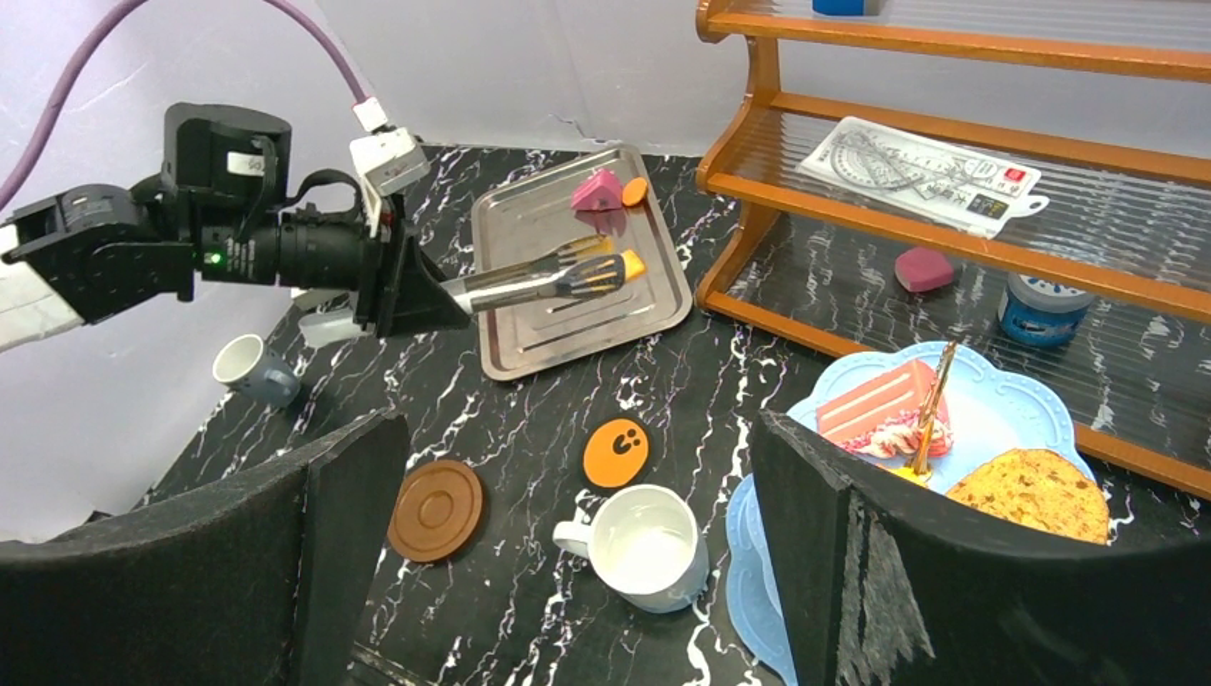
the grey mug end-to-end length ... 10 cm
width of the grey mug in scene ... 6 cm
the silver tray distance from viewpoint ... 75 cm
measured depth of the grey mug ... 73 cm
